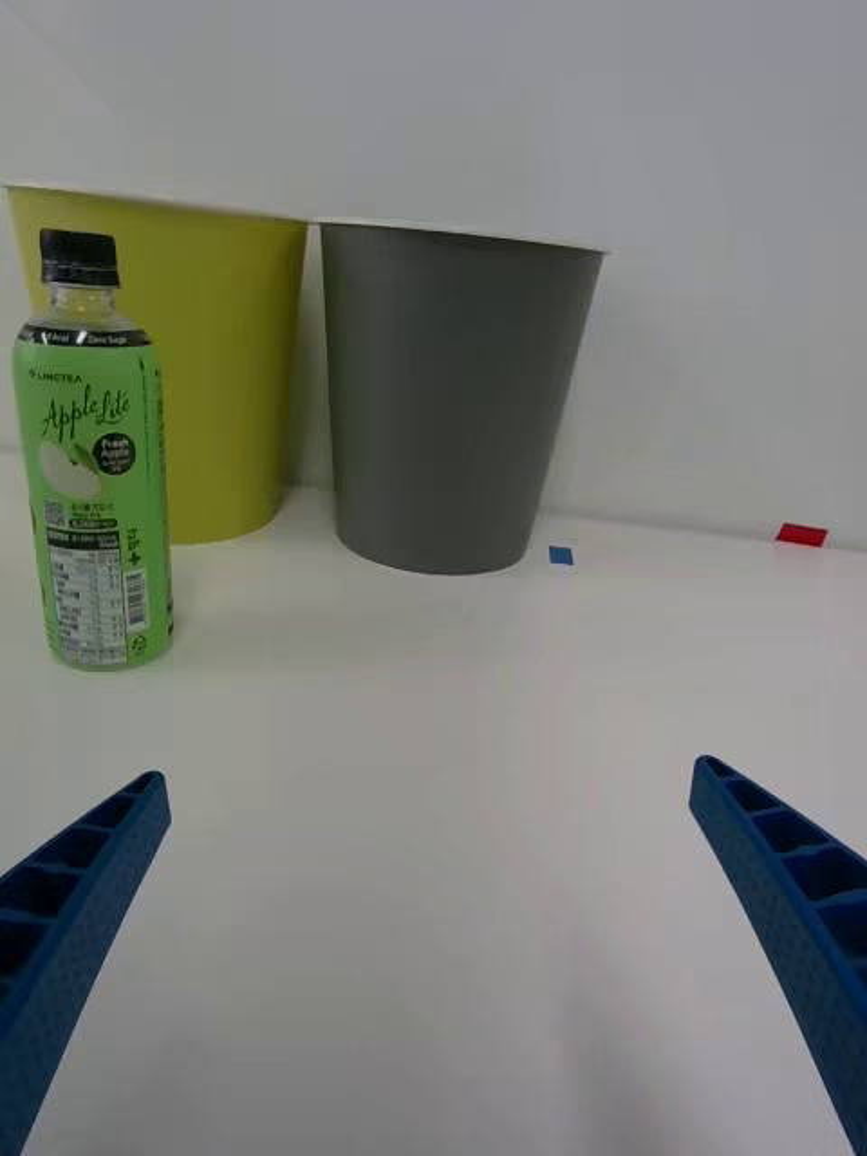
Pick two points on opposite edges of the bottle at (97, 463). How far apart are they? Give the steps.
Physical span ≈ 20.2 cm
Endpoints: (69, 232), (122, 666)
Span in pixels = √((122 - 69)² + (666 - 232)²) = 437 px
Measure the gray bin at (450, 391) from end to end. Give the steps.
Physical span ≈ 22.6 cm
Endpoints: (428, 570), (463, 233)
Span in pixels = √((463 - 428)² + (570 - 233)²) = 339 px
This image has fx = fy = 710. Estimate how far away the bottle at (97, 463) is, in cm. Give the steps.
Depth = focal length · physical span / span in pixels = 710 · 20.2 / 437 = 32.8 cm
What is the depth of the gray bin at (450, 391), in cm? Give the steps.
Depth = focal length · physical span / span in pixels = 710 · 22.6 / 339 = 47.3 cm
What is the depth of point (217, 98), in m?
0.536
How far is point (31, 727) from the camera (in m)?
0.320
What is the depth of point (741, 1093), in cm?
20.5
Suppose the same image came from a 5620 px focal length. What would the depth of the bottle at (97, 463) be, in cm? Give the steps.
Depth = focal length · physical span / span in pixels = 5620 · 20.2 / 437 = 259.8 cm
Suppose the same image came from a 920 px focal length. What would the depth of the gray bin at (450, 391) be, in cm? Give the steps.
Depth = focal length · physical span / span in pixels = 920 · 22.6 / 339 = 61.3 cm
